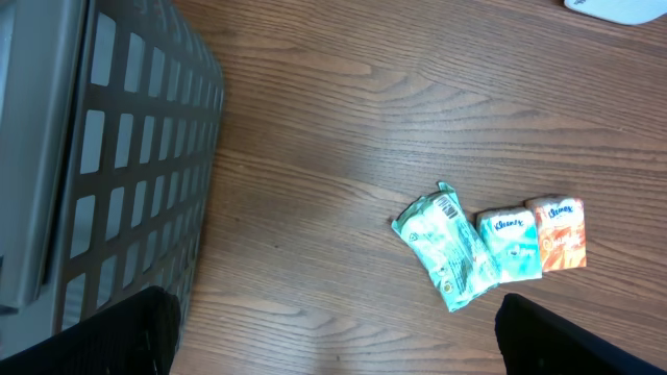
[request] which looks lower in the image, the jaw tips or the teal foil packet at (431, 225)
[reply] The jaw tips.
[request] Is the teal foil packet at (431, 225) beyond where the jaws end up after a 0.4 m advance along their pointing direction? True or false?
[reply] False.
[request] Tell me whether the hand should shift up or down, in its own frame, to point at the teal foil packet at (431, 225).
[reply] Down.
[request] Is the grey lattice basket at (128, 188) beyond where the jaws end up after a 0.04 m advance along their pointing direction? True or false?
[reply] True.
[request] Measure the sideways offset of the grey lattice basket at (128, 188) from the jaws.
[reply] Left: 10.4 cm.
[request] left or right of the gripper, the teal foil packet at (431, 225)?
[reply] Right.
